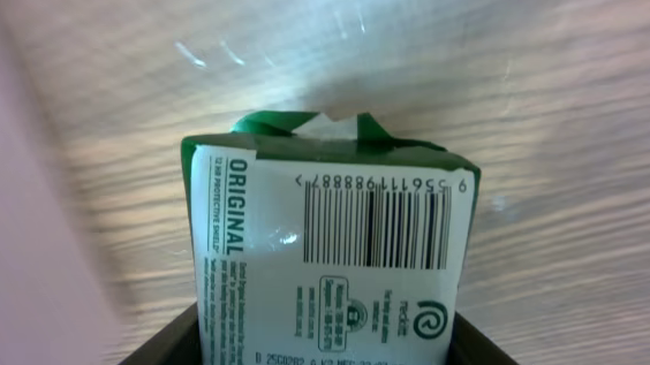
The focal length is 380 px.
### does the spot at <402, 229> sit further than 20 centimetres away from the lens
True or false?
False

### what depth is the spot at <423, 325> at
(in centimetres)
About 7.0 centimetres

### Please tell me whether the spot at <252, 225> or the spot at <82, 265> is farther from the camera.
The spot at <82, 265>

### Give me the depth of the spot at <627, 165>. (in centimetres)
About 15.2 centimetres

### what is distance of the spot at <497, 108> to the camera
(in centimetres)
About 15.1 centimetres

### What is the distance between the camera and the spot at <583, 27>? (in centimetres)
About 14.1 centimetres

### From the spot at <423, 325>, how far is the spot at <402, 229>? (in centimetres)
About 1.9 centimetres

